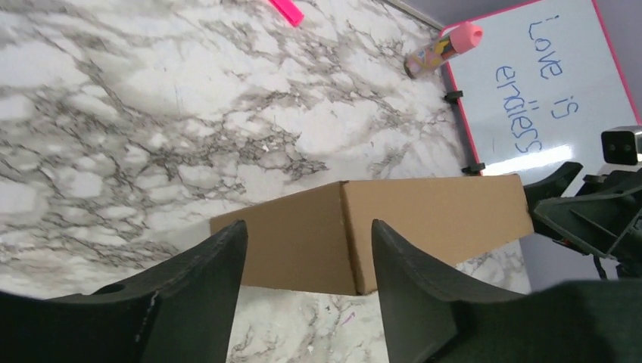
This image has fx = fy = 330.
<question>Distance of the point at 624,178 from the lens? Round it.</question>
<answer>0.34 metres.</answer>
<question>How distant is the point at 379,113 from the point at 624,178? Round it.</question>
<answer>0.31 metres.</answer>
<question>Please estimate how far the point at 431,317 lies from the point at 194,282. Round it.</question>
<answer>0.06 metres.</answer>
<question>What depth would a depth sensor at the camera report for the point at 194,282? Round it.</question>
<answer>0.08 metres.</answer>
<question>Depth to the point at 361,238, please. Round it.</question>
<answer>0.17 metres.</answer>
<question>depth check: the point at 431,317 vs the point at 379,113, which is farther</question>
<answer>The point at 379,113.</answer>
<question>Looking at this photo, what's the depth of the point at 283,253? Round it.</question>
<answer>0.21 metres.</answer>
